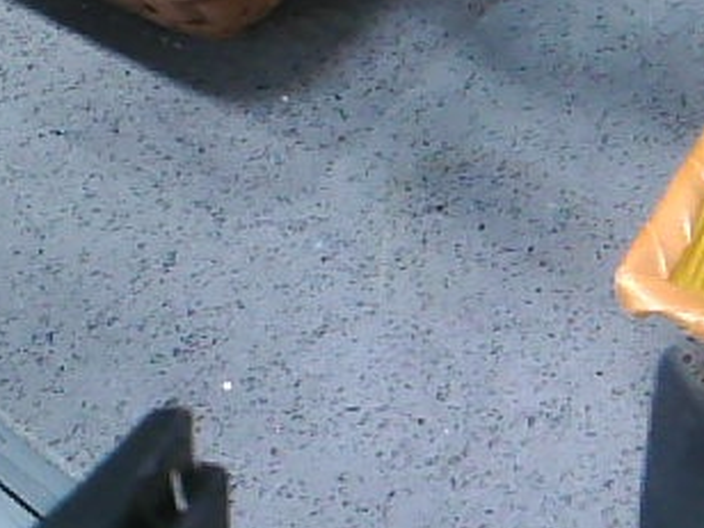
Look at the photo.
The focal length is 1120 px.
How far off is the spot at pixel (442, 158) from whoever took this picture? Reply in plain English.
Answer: From the viewpoint of this photo, the spot at pixel (442, 158) is 16.6 in away.
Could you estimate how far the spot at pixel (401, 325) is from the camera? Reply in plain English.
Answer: The camera depth at the spot at pixel (401, 325) is 14.8 in.
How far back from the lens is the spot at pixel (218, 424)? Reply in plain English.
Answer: The spot at pixel (218, 424) is at a depth of 14.2 in.
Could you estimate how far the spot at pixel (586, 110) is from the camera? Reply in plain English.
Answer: The camera depth at the spot at pixel (586, 110) is 16.9 in.
